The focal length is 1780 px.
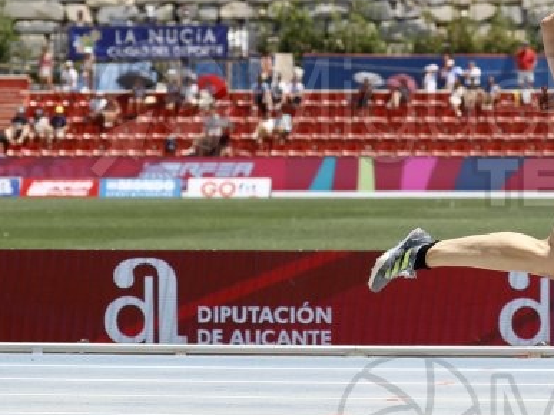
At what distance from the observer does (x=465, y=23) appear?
58.2 meters

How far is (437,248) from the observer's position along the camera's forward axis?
836 centimetres

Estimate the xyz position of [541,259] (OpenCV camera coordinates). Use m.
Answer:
(1.20, 0.24, 8.03)

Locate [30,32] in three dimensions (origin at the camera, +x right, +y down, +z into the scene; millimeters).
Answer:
(-8701, -6212, 63457)

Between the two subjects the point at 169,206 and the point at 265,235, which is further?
the point at 169,206

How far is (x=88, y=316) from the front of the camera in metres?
13.0

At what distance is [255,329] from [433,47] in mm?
44281

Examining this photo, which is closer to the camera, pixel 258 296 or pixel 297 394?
pixel 297 394

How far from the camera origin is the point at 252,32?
197ft

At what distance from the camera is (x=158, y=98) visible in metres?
46.9

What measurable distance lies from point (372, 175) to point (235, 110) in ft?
23.3

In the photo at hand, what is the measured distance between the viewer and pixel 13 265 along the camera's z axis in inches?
518

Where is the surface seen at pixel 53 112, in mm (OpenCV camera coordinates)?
(-5881, -2518, 47368)

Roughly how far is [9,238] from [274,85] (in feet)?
64.4

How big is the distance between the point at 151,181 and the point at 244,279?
28.1 meters

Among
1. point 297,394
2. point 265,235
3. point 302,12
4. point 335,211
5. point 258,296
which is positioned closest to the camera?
point 297,394

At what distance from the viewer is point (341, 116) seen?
149ft

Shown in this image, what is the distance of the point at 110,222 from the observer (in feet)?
103

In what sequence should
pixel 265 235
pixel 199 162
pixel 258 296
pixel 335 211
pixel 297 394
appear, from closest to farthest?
pixel 297 394 < pixel 258 296 < pixel 265 235 < pixel 335 211 < pixel 199 162

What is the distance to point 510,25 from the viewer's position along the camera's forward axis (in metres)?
60.6

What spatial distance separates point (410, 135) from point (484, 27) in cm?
1745

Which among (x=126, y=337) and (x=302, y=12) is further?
(x=302, y=12)

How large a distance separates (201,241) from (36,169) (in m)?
15.3
